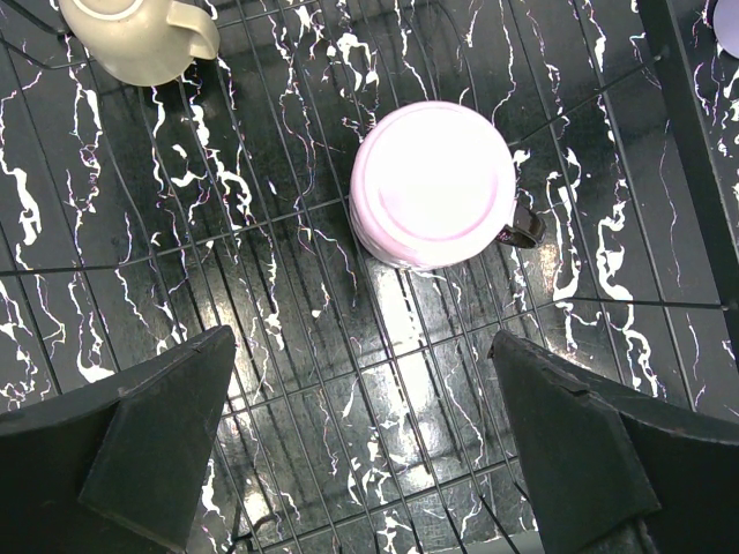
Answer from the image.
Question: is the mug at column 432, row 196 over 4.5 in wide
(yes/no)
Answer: no

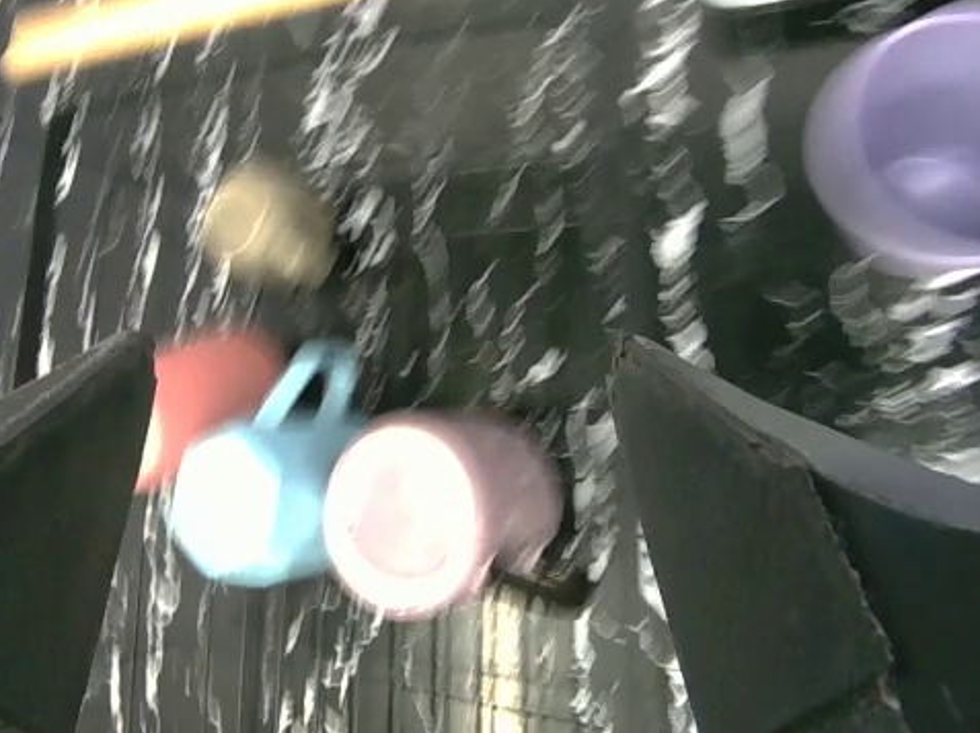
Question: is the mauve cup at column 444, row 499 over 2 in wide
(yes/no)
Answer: yes

